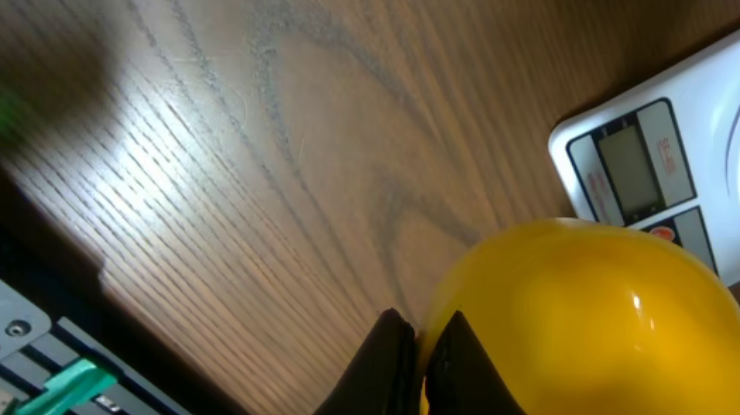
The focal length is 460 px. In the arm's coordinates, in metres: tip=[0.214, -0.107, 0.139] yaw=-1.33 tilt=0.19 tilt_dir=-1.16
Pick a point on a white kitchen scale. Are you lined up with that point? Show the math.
White kitchen scale: pixel (665, 155)
Where the gripper would land: (366, 120)
Error right in the image ≈ 0.153 m
Error up in the image ≈ -0.018 m
Image right, in the arm's axes = (cos(yaw), sin(yaw)) = (cos(-1.33), sin(-1.33)) = (0.238, -0.971)
Image up, in the arm's axes = (-sin(yaw), cos(yaw)) = (0.971, 0.238)
Move = error right * image right + error up * image up = 0.153 * (0.238, -0.971) + (-0.018) * (0.971, 0.238) = (0.019, -0.153) m
New position = tip + move = (0.214, -0.107) + (0.019, -0.153) = (0.233, -0.260) m
Length of the move = sqrt(0.019^2 + (-0.153)^2) = 0.154 m
Lined up (within 0.02 m)? 0.154 >= 0.02, so no
